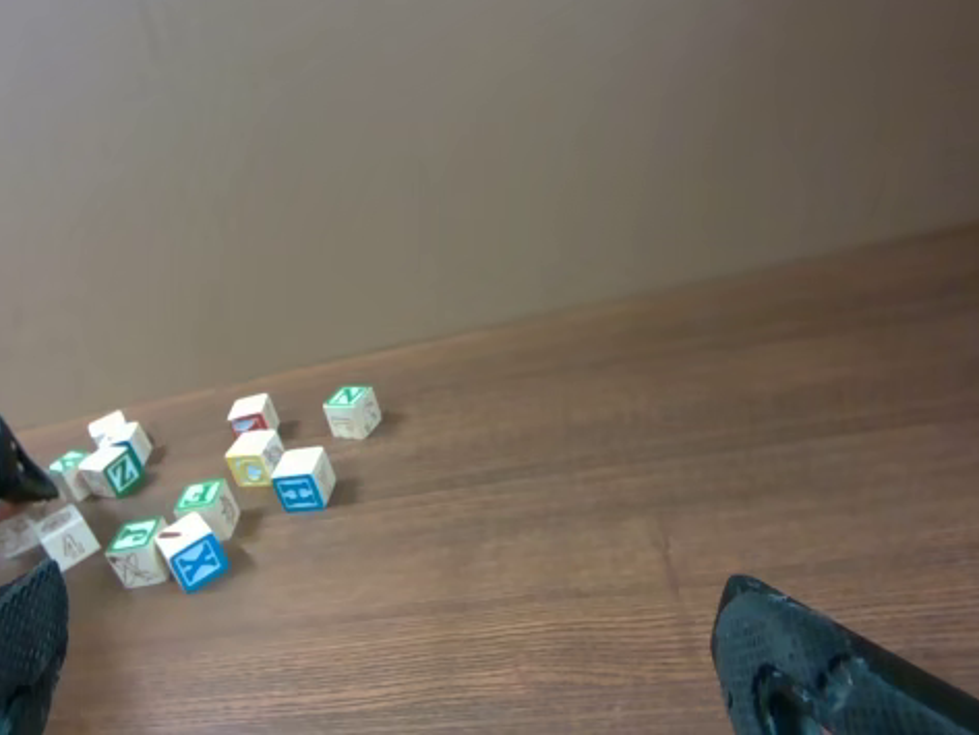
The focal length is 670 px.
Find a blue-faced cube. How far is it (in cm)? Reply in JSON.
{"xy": [303, 475], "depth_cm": 43.7}
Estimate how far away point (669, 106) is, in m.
0.53
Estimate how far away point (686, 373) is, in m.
0.47
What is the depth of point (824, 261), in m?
0.56
